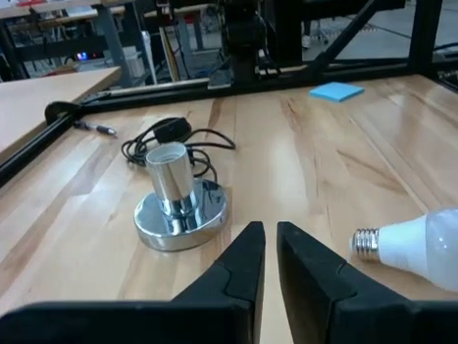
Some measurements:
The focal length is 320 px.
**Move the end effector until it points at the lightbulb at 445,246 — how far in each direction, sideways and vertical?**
The move is 0.117 m to the right and 0.050 m down.

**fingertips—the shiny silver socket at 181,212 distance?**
About 0.209 m.

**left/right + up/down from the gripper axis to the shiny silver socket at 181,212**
The in-plane displacement from the gripper axis to the shiny silver socket at 181,212 amounts to 0.069 m to the left and 0.079 m down.

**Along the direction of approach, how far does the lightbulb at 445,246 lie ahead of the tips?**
Estimated 0.074 m.

